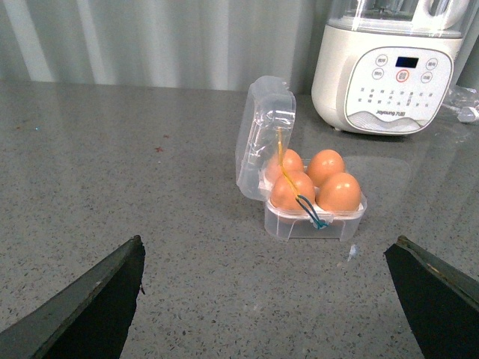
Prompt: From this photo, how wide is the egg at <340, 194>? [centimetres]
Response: It measures about 3.9 cm.

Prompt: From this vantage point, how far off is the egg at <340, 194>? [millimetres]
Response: Its depth is about 276 mm.

